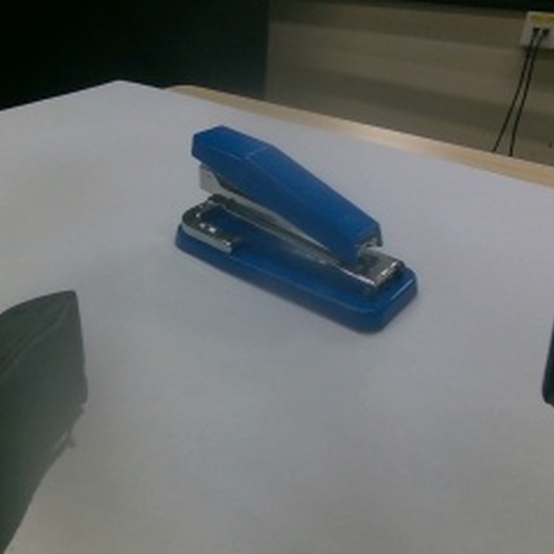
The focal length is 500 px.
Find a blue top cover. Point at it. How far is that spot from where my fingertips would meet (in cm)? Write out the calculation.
Where the fingertips would meet: at (309, 305), depth ~ 11.2 cm
Blue top cover: at (268, 178), depth ~ 24.4 cm
Ahead = object depth - fingertip depth = 24.4 - 11.2 = 13.2 cm
Right of the fingertips ~ -0.9 cm
Down from the fingertips ~ -5.4 cm
Total distance = sqrt(ahead**2 + right**2 + down**2) = sqrt(13.2**2 + (-0.9)**2 + (-5.4)**2) = 14.3 cm
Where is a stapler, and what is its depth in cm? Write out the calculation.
Position in the image: (275, 229)
Edges: (202, 186), (417, 288)
Size in pixels = sqrt((417 - 202)**2 + (288 - 186)**2) = 238 px
Real size ~ 12.9 cm
Distance from the camera = focal length * real size / size in pixels = 500 * 12.9 / 238 = 27.1 cm
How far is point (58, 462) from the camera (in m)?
0.173
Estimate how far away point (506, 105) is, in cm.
129.3
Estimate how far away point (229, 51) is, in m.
1.193
